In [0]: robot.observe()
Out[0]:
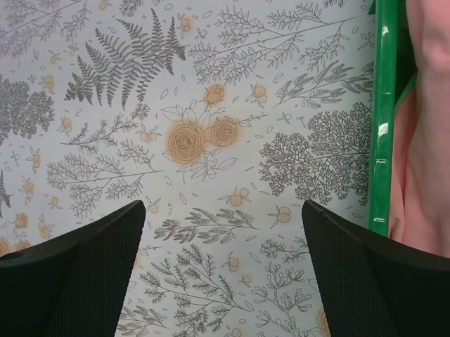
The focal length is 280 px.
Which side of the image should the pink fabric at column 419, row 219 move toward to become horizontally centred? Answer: Left.
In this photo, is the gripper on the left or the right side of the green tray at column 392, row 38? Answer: Left.
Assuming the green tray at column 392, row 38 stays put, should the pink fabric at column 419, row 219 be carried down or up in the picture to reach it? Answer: Up.
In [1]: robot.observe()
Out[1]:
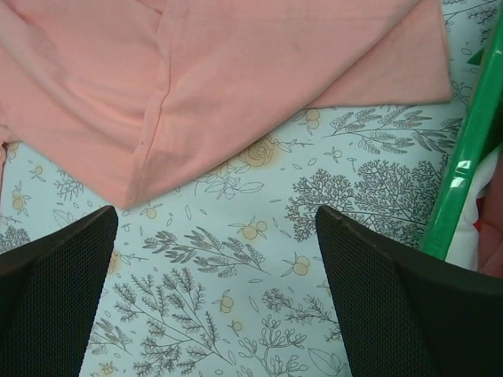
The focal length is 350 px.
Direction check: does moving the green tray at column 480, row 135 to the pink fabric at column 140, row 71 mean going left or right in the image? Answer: Left.
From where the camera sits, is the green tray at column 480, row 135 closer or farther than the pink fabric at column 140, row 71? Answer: Closer.
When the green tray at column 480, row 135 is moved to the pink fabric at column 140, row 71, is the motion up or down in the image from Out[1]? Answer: Up.
